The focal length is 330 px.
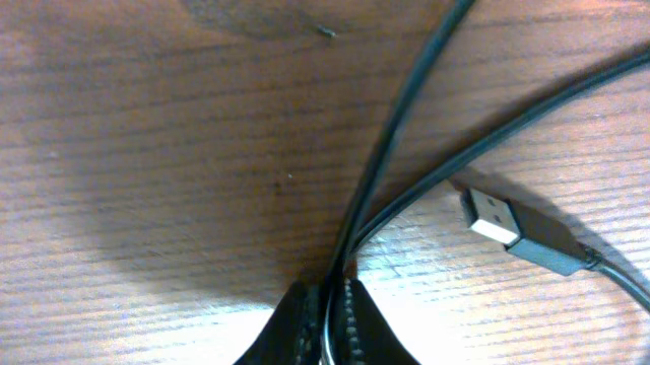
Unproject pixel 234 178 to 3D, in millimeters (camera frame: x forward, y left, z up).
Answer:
(84, 24, 1)

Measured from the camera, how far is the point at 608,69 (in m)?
0.083

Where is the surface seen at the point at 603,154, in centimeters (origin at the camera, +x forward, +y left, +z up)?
(9.0, -7.7, 0.8)

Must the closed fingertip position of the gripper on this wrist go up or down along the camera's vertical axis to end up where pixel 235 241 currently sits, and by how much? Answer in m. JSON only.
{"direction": "up", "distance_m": 0.018}

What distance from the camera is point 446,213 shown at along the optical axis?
9.2cm

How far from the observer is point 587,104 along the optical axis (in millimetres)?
86

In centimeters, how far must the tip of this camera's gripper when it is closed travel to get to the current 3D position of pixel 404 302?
2.5

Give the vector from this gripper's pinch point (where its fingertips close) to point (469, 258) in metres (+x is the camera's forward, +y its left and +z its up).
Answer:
(0.002, -0.043, 0.011)

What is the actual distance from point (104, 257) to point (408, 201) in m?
0.083

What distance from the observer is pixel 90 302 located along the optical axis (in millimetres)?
91

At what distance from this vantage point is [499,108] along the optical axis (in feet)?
0.276

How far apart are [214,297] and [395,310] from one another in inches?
2.12

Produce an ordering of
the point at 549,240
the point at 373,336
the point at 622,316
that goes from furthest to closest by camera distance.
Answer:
the point at 622,316 → the point at 549,240 → the point at 373,336

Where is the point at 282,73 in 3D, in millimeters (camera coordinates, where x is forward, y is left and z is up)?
(78, 10, 26)

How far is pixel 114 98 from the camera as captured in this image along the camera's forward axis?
0.076 m

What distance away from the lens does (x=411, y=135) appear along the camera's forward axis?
84mm

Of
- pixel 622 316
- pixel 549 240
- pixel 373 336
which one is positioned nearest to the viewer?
pixel 373 336

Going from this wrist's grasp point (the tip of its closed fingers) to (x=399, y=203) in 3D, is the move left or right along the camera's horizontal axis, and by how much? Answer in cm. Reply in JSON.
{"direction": "right", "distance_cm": 2.1}

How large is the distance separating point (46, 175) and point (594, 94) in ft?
0.462

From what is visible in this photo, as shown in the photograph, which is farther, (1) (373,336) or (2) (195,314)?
(2) (195,314)

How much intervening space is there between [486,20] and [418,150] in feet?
0.112

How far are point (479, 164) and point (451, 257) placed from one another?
28 mm

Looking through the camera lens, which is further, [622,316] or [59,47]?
[622,316]

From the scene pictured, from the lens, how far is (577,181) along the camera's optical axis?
0.303 ft

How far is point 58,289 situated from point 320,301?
7.2 centimetres

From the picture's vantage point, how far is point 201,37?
2.91 inches
